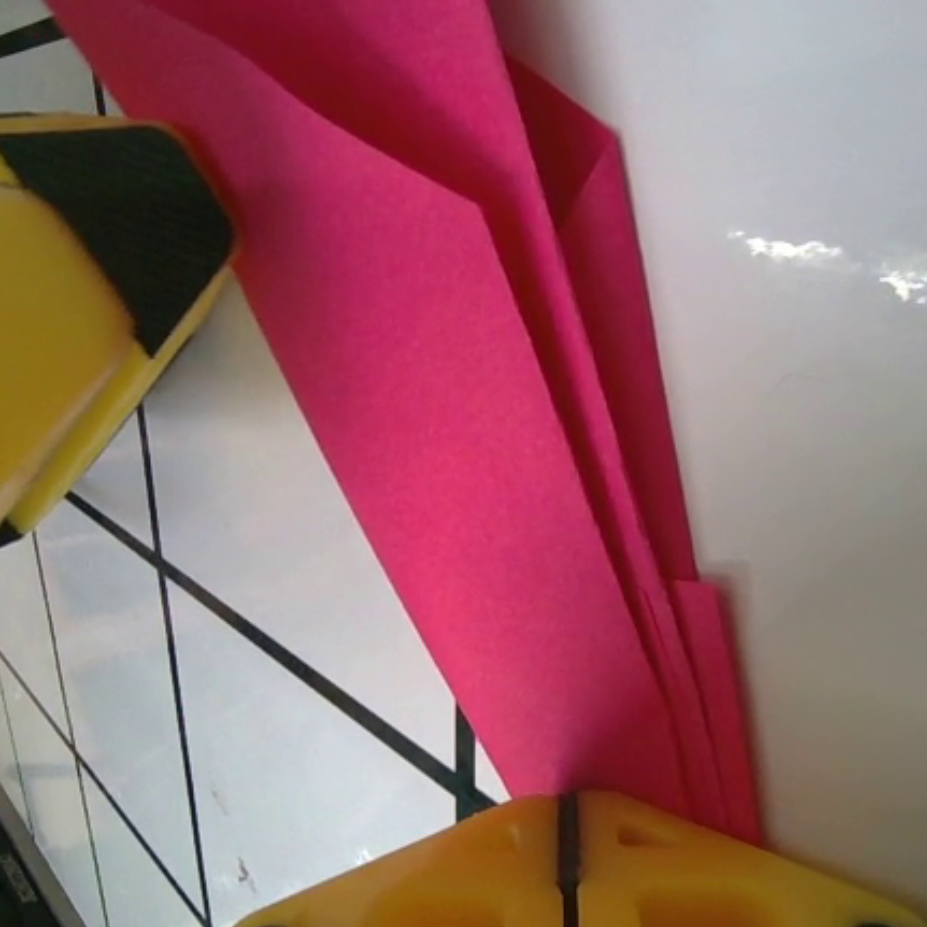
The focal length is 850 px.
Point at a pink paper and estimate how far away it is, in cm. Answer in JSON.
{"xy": [375, 284], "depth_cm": 8.6}
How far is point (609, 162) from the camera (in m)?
0.07
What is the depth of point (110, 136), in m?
0.09
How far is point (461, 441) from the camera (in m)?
0.09
